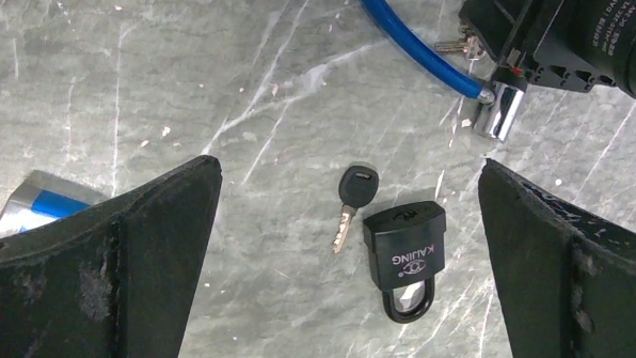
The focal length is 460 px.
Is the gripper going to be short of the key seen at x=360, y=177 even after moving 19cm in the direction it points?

No

